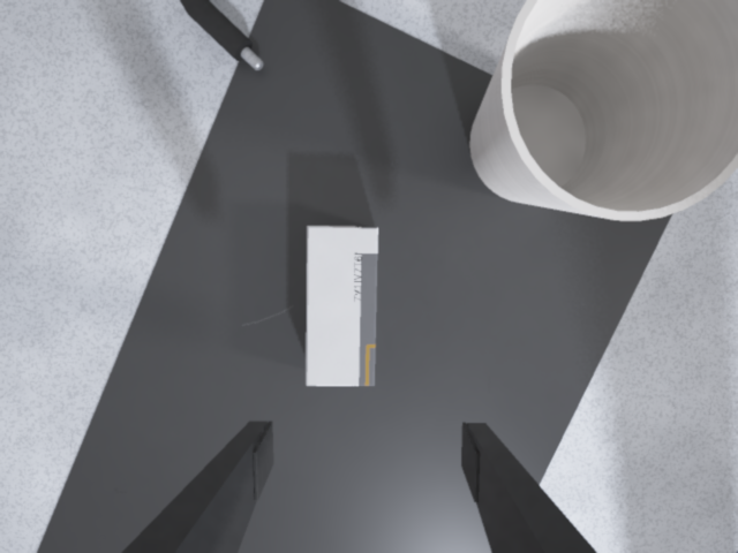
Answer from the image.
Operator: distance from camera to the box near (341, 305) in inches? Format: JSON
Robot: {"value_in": 7.9}
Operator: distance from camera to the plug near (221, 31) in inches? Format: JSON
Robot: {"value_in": 7.9}
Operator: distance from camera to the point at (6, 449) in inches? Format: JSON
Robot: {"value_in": 8.9}
